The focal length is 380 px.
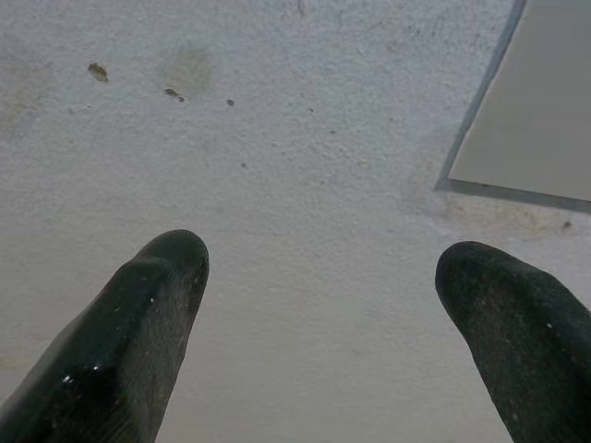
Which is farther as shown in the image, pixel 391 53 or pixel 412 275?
pixel 412 275

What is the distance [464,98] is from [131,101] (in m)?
0.154

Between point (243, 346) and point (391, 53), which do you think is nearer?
point (391, 53)

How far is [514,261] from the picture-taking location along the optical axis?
0.081 metres

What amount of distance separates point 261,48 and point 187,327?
122mm

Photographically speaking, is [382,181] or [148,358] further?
[382,181]

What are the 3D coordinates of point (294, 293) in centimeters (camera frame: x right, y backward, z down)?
(-0.3, -23.0, 4.5)

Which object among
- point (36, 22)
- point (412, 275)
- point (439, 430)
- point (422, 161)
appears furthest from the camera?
point (439, 430)

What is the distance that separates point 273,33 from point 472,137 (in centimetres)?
10.9

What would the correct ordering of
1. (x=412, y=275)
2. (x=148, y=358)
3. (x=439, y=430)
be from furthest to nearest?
(x=439, y=430) > (x=412, y=275) > (x=148, y=358)

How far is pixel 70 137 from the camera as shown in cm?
16.8

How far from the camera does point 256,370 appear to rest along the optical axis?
26.3 cm

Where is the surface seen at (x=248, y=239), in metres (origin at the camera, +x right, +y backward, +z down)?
(-0.028, -0.206, 0.010)

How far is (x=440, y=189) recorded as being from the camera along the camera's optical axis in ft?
0.662

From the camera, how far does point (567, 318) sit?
0.063 metres

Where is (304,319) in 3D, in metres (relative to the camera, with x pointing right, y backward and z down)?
(0.003, -0.242, 0.064)

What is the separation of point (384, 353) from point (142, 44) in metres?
0.238

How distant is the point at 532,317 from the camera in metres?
0.066

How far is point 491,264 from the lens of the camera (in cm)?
8.3

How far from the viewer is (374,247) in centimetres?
21.8

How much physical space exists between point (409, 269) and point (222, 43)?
16.2 cm

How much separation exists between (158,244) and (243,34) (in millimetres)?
108

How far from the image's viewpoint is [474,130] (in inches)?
7.29
